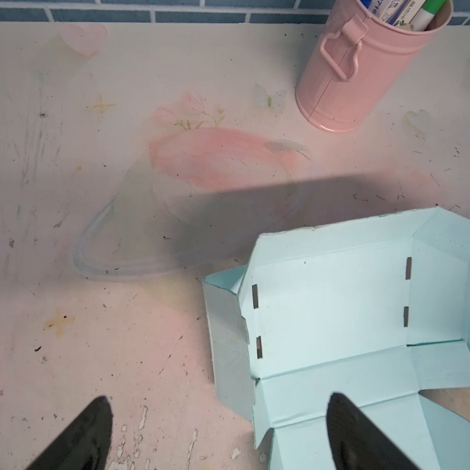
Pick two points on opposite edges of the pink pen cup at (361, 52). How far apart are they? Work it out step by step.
Physical size: about 8.6 cm
Edge pixels: (320, 34), (403, 72)
Apparent size = sqrt((403 - 320)^2 + (72 - 34)^2) = 91 px
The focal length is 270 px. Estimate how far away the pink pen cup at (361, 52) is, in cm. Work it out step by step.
Distance from the camera = focal length * physical size / apparent size = 270 * 8.6 / 91 = 25.5 cm
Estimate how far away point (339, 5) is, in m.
0.246
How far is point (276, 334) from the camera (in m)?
0.237
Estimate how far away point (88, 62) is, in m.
0.327
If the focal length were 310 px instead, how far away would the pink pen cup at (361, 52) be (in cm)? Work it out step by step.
Distance from the camera = focal length * physical size / apparent size = 310 * 8.6 / 91 = 29.3 cm
